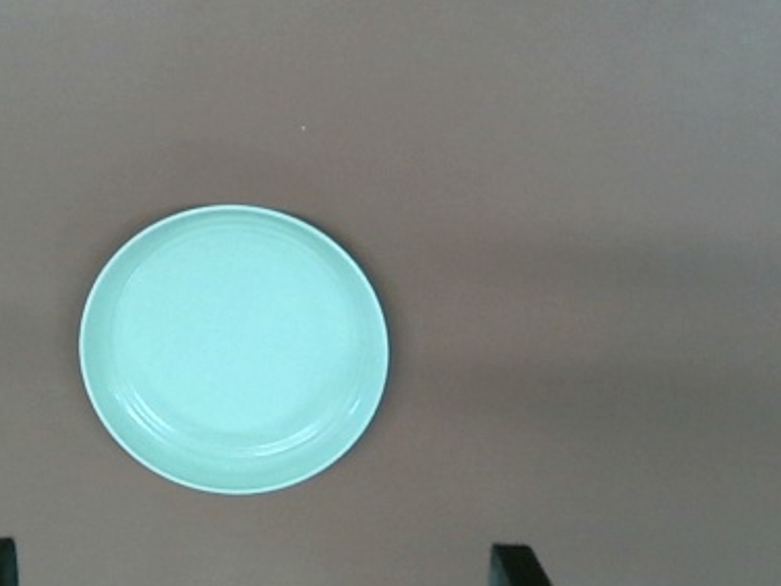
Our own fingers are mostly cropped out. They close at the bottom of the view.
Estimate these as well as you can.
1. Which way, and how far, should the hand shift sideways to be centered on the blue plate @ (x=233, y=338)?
Left 40 mm.
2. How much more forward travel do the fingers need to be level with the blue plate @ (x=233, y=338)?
372 mm.
